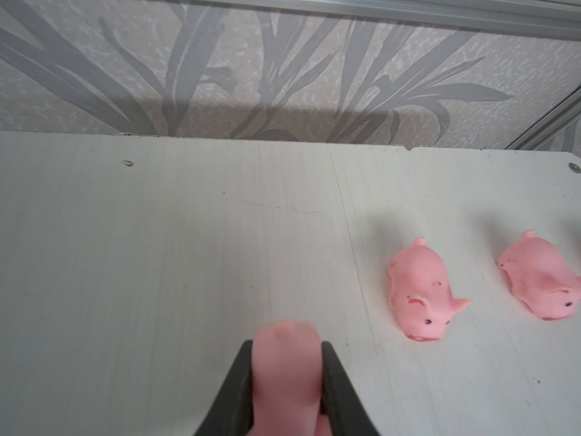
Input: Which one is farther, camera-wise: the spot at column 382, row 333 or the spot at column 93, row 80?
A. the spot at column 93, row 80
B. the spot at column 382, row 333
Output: A.
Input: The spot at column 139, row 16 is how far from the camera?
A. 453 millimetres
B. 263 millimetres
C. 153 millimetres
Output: B.
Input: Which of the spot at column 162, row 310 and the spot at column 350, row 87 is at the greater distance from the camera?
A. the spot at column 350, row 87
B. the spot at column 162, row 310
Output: A.
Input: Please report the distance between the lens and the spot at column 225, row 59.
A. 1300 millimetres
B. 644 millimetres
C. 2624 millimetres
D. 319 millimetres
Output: D.
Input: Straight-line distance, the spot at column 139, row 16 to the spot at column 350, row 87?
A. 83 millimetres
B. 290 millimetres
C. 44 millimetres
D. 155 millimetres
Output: B.
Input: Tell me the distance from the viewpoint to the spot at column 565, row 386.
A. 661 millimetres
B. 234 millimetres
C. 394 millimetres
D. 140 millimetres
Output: D.
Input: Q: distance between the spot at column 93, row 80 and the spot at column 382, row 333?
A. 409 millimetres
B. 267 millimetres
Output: A.
